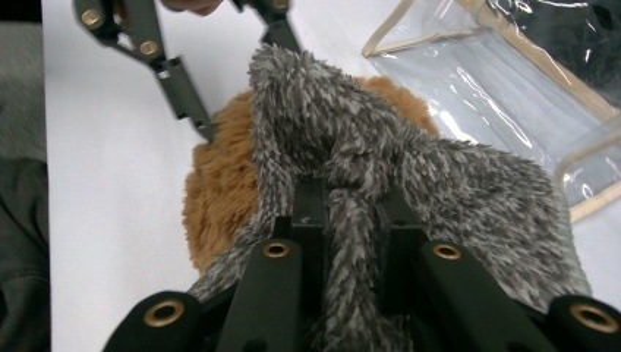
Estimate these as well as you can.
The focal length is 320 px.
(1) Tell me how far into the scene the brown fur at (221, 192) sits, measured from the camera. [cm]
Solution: 14.7 centimeters.
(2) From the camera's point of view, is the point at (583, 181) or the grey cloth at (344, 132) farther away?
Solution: The point at (583, 181).
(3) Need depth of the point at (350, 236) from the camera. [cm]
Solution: 7.9 centimeters.
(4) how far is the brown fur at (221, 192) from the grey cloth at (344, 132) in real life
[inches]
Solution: 3.0 inches.
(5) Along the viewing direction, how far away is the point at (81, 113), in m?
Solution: 0.262 meters.
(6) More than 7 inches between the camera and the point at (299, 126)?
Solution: No.
